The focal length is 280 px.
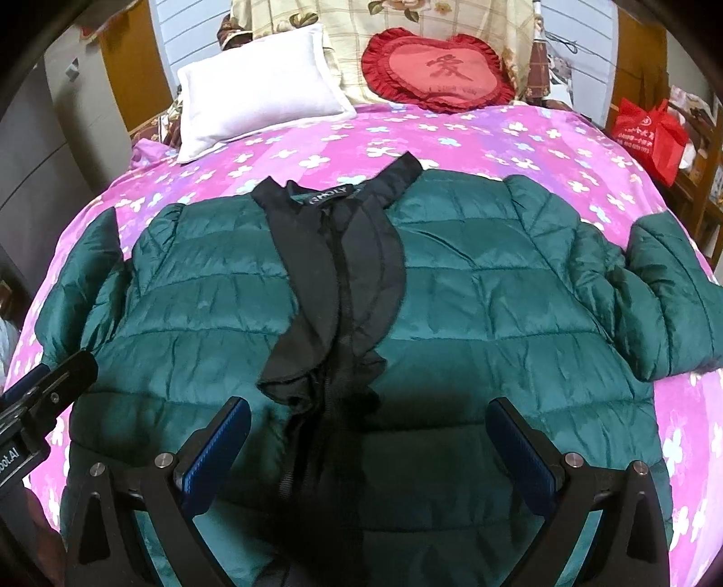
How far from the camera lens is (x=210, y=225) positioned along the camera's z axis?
0.729 ft

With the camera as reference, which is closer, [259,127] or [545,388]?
[545,388]

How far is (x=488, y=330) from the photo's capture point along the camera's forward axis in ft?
0.500

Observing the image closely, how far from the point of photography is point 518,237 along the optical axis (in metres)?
0.187

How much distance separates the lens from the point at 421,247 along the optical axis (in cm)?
19.1

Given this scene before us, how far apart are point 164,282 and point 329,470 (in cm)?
20.2

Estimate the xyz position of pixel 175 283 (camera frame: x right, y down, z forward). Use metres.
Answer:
(-0.154, -0.030, 0.189)

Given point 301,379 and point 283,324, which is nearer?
point 301,379

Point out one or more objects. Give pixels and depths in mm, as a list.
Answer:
- white pillow [258,95]: 442 mm
- dark green quilted puffer jacket [475,289]: 169 mm

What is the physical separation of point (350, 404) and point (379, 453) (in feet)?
0.087

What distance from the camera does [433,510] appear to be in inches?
3.85

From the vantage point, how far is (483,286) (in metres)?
0.170

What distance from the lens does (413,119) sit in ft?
1.459

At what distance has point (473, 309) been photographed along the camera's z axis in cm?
16.1

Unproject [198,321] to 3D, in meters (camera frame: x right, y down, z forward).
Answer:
(-0.112, 0.001, 0.164)

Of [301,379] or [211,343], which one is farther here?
[211,343]

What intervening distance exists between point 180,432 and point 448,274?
0.191 meters

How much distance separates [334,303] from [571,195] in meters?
0.361
